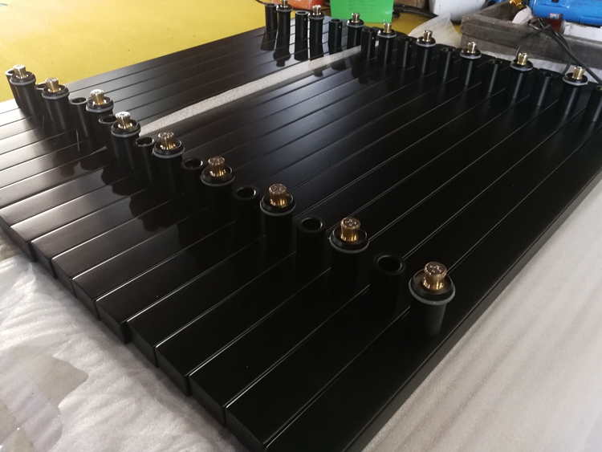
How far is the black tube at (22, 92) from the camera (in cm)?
69.9
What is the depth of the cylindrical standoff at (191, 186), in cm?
50.2
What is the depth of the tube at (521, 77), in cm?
71.7
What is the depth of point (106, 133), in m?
0.569
